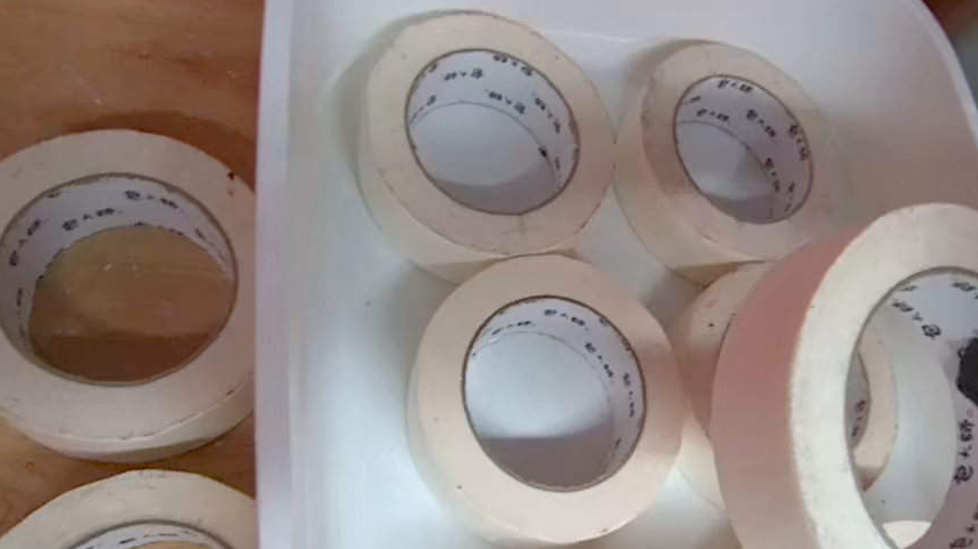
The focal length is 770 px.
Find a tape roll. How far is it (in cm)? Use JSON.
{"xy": [85, 183], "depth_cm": 29.0}
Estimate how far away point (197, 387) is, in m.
0.28
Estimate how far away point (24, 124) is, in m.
0.32
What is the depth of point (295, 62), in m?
0.28
